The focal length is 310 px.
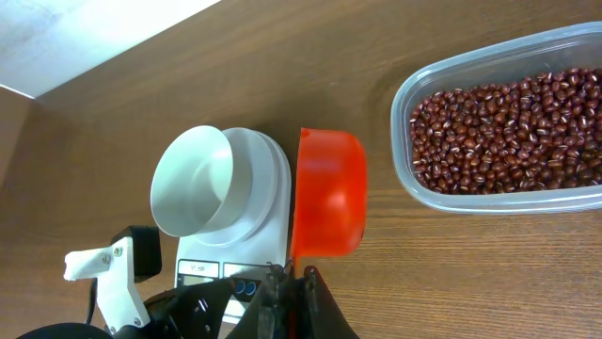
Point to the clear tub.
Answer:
(400, 117)

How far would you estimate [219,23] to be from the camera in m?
0.54

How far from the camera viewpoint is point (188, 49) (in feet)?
1.82

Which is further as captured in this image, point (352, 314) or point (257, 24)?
point (257, 24)

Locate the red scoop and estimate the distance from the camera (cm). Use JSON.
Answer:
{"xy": [329, 192], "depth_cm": 9.6}

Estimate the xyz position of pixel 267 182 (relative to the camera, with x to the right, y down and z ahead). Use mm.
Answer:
(-33, 14, 327)

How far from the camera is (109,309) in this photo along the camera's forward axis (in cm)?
24.4

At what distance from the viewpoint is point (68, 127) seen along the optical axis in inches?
27.98

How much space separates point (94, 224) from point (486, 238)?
0.59m

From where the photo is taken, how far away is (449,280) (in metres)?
0.25

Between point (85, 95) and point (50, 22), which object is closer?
point (50, 22)

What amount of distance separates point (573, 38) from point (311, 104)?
243 mm

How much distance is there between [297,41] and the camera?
16.75 inches

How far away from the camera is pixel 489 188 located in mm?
212

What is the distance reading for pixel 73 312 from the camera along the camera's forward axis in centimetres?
48.7

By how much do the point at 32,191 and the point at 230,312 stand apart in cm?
66.6

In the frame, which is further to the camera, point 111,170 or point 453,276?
point 111,170

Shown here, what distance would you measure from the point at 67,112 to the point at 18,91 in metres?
0.27

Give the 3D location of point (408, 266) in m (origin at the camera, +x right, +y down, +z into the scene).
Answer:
(0.098, 0.086, 0.270)
